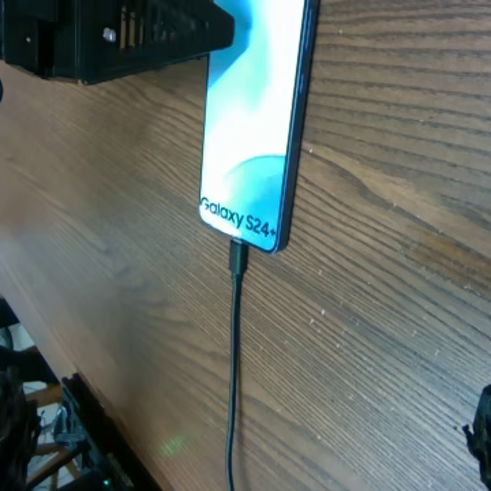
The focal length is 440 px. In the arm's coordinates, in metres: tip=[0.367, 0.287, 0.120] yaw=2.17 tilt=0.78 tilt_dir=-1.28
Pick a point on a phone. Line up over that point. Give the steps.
Phone: pixel (261, 68)
Spot straight below the gripper: (470, 280)
Error right in the image ~ -0.114 m
Error up in the image ~ 0.095 m
Image right, in the arm's axes = (cos(yaw), sin(yaw)) = (cos(2.17), sin(2.17)) = (-0.564, 0.826)
Image up, in the arm's axes = (-sin(yaw), cos(yaw)) = (-0.826, -0.564)
Move = error right * image right + error up * image up = -0.114 * (-0.564, 0.826) + 0.095 * (-0.826, -0.564) = (-0.014, -0.148) m
Target = tip + move = (0.367, 0.287) + (-0.014, -0.148) = (0.353, 0.139) m
Distance to move = sqrt((-0.014)**2 + (-0.148)**2) = 0.149 m
Lined up already (within 0.02 m)? 0.149 >= 0.02, so no
